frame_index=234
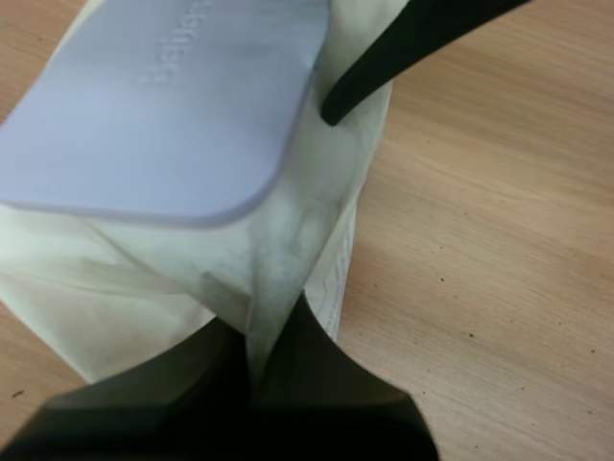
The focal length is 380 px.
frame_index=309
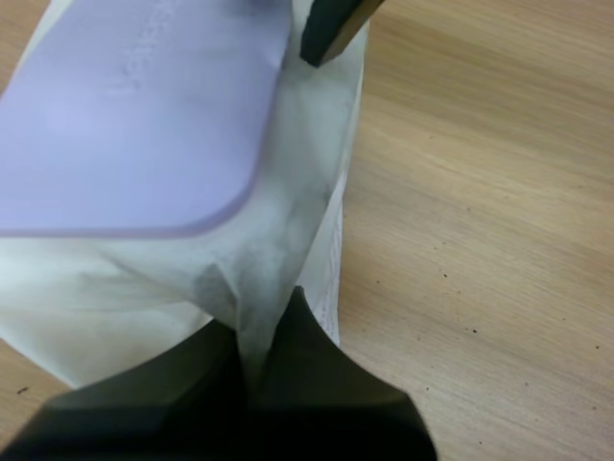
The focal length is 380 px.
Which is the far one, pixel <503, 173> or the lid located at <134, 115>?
pixel <503, 173>
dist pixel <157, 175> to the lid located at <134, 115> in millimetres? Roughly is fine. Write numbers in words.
eighteen millimetres
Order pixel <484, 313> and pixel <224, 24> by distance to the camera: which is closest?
pixel <224, 24>
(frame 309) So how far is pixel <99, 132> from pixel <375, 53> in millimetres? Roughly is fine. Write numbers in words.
one hundred seventy millimetres
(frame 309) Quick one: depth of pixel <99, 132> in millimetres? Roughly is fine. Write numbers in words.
eighty-six millimetres
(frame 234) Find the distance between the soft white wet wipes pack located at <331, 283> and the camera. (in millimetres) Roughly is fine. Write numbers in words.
one hundred sixty millimetres
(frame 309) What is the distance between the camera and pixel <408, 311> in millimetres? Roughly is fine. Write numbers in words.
one hundred fifty-seven millimetres
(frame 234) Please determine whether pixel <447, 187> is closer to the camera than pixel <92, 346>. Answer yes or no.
no
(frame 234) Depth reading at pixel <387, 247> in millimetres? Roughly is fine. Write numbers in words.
one hundred sixty-eight millimetres
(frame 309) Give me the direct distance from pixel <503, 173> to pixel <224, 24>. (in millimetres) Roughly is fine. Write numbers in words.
one hundred fifty-one millimetres
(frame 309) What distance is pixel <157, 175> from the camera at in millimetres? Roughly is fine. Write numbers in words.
eighty-one millimetres
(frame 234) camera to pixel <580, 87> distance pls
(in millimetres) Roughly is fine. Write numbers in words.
two hundred sixteen millimetres
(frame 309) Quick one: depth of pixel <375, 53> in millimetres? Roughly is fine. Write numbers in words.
two hundred eleven millimetres
